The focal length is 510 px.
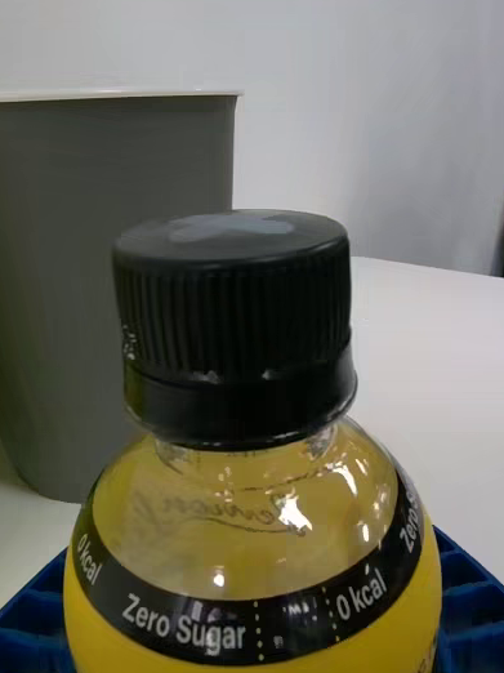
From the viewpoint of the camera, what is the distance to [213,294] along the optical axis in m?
0.068

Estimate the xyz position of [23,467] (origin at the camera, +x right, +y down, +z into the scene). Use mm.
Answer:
(-150, 86, 331)

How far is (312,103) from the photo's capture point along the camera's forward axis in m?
0.649

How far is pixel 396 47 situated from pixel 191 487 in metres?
0.872

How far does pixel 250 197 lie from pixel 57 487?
1.308 feet

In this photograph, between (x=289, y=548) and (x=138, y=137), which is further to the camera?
(x=138, y=137)

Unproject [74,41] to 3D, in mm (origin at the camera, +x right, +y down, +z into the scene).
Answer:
(-135, -223, 397)

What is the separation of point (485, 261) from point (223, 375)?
153.4 centimetres

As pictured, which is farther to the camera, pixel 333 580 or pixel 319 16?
pixel 319 16

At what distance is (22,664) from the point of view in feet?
0.302

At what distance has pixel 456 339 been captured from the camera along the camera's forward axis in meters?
0.514

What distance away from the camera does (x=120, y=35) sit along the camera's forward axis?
42.5 centimetres

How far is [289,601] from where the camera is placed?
2.85 inches

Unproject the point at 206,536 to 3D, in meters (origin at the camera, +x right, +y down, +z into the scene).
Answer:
(-0.007, 0.031, 0.078)

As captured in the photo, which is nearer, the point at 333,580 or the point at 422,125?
the point at 333,580

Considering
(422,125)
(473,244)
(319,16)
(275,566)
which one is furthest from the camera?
(473,244)

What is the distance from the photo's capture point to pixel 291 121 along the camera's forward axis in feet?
2.046

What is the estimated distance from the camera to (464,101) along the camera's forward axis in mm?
1052

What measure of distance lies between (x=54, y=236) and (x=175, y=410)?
0.187m

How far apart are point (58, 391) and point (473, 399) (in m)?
0.318

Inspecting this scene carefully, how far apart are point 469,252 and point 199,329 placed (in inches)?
54.29

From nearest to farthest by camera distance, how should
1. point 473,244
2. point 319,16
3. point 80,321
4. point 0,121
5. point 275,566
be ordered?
1. point 275,566
2. point 0,121
3. point 80,321
4. point 319,16
5. point 473,244

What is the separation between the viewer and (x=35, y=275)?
245 millimetres
